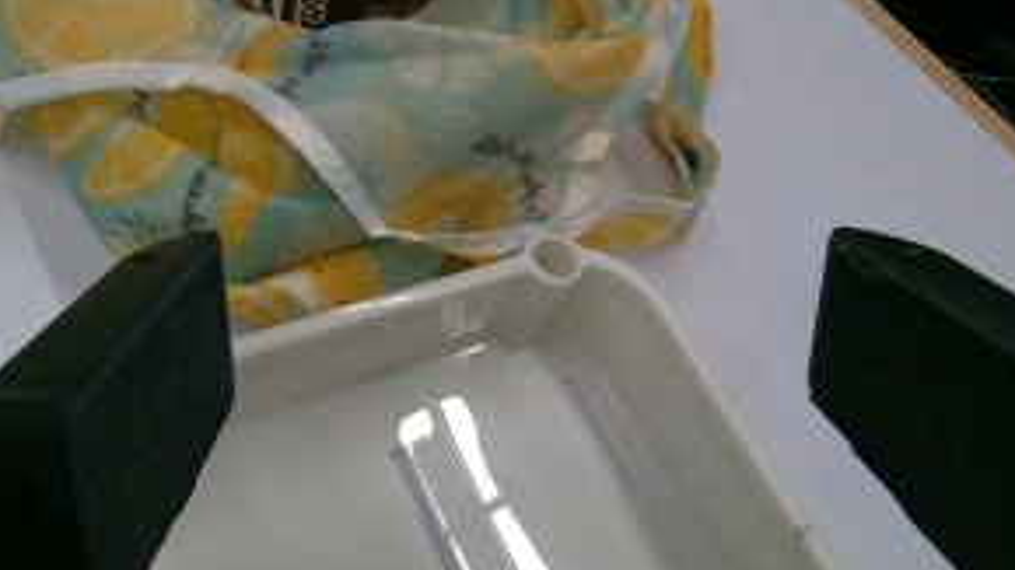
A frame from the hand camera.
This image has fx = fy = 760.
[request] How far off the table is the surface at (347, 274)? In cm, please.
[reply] 2.6
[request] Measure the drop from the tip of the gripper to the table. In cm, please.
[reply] 10.3
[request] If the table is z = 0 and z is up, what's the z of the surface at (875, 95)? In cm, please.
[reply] 0.0
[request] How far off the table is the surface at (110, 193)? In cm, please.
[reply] 3.2
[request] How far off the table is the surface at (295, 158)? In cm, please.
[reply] 4.9
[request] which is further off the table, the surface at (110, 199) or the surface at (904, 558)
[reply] surface at (110, 199)
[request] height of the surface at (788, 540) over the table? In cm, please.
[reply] 3.5
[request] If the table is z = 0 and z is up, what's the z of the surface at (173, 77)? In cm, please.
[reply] 5.2
